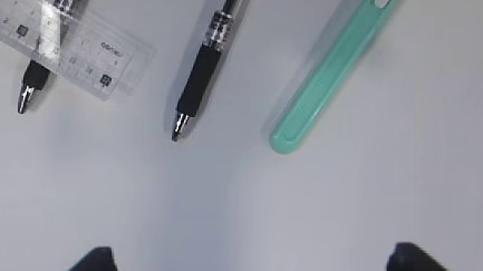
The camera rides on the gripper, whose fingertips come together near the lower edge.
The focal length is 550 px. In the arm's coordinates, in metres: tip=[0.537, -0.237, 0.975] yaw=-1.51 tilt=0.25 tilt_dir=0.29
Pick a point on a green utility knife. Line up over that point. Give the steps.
Green utility knife: pixel (346, 46)
Where the gripper would land: (260, 132)
Error right in the picture: about 0.045 m
Error up in the picture: about 0.047 m
Picture right, in the arm's axes = (cos(yaw), sin(yaw)) = (cos(-1.51), sin(-1.51)) = (0.061, -0.998)
Picture up, in the arm's axes = (-sin(yaw), cos(yaw)) = (0.998, 0.061)
Move = error right * picture right + error up * picture up = 0.045 * (0.061, -0.998) + 0.047 * (0.998, 0.061) = (0.050, -0.042) m
New position = tip + move = (0.537, -0.237) + (0.050, -0.042) = (0.587, -0.279) m
Distance to move = sqrt(0.050^2 + (-0.042)^2) = 0.065 m
Lined up before the move (within 0.02 m)? 0.065 >= 0.02, so no
